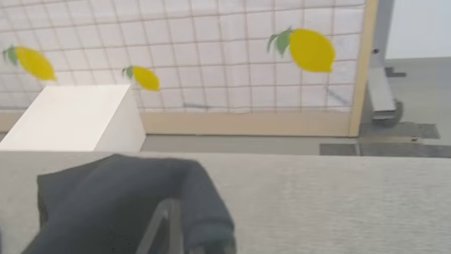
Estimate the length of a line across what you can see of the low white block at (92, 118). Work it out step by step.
Physical size ≈ 24.9 cm
Edges: (20, 118), (140, 118)
Size in the image = 140 - 20 = 120 px
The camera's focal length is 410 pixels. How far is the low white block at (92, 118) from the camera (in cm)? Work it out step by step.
Distance = focal length * physical size / size in the image = 410 * 24.9 / 120 = 85.1 cm
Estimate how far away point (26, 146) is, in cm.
77.9
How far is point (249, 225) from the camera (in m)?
0.28
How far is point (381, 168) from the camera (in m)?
0.30
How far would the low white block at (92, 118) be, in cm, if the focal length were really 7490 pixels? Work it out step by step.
Distance = focal length * physical size / size in the image = 7490 * 24.9 / 120 = 1554.2 cm
